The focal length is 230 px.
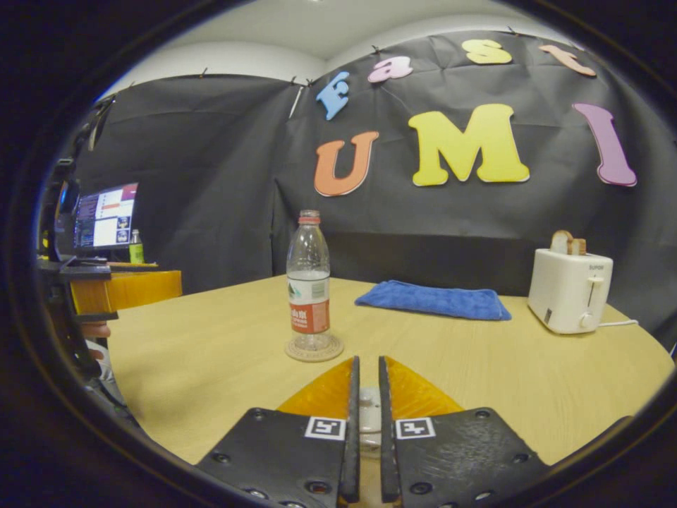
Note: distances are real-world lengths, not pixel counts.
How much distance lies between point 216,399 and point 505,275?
0.68 m

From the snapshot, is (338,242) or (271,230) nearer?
(338,242)

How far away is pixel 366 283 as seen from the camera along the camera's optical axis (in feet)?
2.48

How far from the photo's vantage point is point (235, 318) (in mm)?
445

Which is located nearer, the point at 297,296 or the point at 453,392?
the point at 453,392

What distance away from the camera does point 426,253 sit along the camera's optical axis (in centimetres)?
63.0

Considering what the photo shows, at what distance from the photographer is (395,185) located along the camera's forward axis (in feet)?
2.27

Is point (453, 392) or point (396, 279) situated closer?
point (453, 392)

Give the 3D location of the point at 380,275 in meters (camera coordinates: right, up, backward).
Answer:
(0.140, -0.082, -0.739)

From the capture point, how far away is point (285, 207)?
102.5 centimetres

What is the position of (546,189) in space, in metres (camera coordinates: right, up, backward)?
(0.509, 0.195, -0.357)

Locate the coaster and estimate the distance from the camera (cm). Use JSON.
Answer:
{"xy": [314, 348], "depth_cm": 31.2}

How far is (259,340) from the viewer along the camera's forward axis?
1.139 ft

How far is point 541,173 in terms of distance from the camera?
0.36 m

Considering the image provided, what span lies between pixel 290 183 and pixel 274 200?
0.422ft

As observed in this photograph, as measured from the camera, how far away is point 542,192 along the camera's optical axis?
36.7cm

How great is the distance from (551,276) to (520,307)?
0.16 metres

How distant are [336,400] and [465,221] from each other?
0.61 metres
